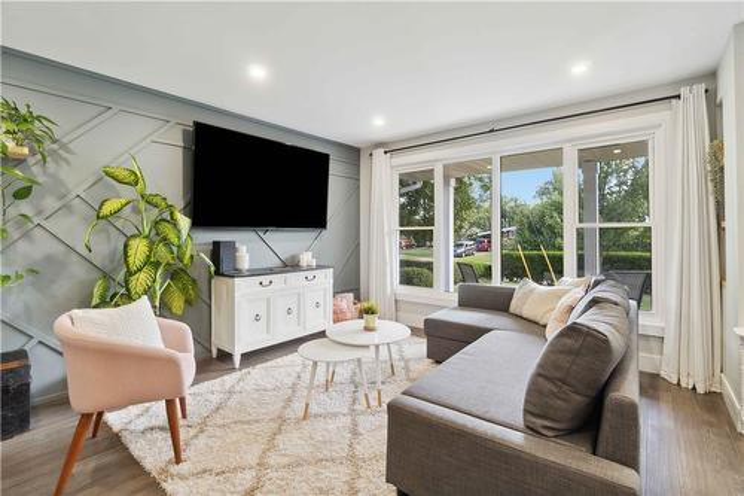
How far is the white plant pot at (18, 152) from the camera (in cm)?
228.6
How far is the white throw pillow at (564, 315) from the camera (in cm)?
231.8
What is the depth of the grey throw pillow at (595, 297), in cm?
191.8
